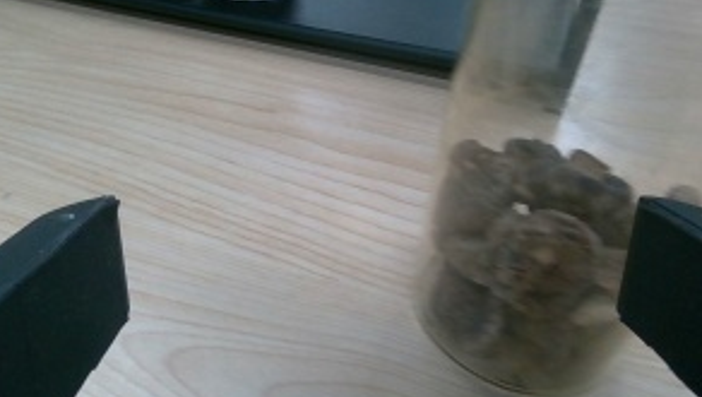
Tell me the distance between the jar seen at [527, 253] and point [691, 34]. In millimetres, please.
53 mm.
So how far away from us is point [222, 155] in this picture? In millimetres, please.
217 mm.
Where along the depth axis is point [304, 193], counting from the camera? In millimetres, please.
202 mm.
